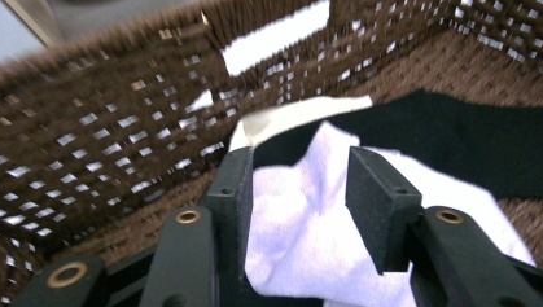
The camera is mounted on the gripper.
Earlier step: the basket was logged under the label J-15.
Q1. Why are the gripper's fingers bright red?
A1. The gripper's fingers are not red; they are black.

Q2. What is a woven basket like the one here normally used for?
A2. Holding or storing things

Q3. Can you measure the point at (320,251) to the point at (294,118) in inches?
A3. 3.5

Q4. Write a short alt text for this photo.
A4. A black robot gripper reaches over pale and dark fabric in a brown woven basket.

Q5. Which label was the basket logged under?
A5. The basket was logged under the label J-15.

